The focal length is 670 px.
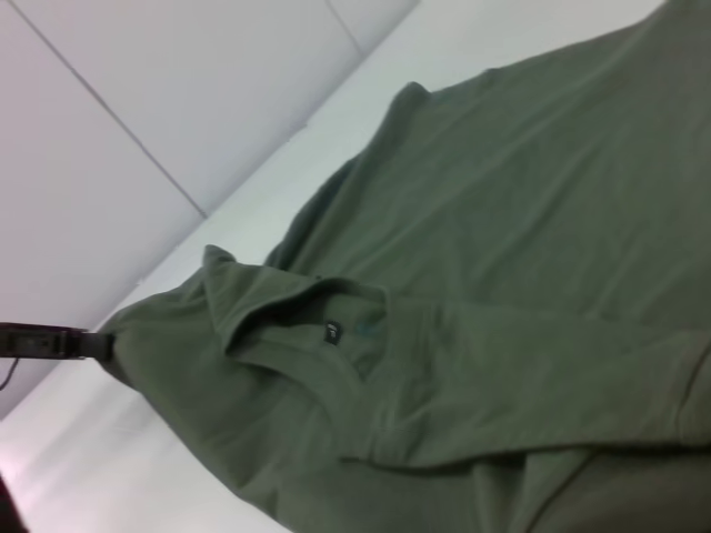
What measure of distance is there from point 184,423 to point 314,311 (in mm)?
118

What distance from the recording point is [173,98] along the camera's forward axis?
0.961 meters

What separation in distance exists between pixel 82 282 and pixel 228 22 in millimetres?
431

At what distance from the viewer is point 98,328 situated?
2.962 ft

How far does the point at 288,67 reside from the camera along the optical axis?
1057 millimetres

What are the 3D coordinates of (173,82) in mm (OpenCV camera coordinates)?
(-266, -266, 960)

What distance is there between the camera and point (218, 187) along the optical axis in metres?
1.002

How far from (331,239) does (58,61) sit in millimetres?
542

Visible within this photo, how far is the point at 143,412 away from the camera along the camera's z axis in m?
0.551

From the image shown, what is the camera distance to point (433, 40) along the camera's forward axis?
910mm

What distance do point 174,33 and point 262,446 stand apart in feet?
2.409

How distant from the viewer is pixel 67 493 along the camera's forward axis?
0.528 metres

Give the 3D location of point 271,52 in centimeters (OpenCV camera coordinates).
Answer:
(-13.9, -33.5, 104.1)

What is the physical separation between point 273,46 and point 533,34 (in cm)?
49.8

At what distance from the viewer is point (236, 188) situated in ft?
3.338

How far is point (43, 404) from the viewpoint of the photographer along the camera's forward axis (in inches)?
30.11

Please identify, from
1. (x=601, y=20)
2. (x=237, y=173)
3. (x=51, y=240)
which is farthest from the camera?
(x=237, y=173)

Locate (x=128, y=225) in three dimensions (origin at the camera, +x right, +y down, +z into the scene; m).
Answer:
(-0.322, -0.061, 0.933)

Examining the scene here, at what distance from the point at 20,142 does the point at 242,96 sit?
315mm

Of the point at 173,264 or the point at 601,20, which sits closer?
the point at 601,20

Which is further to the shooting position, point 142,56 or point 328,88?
point 328,88

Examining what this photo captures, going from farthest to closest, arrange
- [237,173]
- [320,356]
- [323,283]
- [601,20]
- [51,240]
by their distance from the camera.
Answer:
1. [237,173]
2. [51,240]
3. [601,20]
4. [323,283]
5. [320,356]

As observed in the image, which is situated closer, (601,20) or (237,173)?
(601,20)
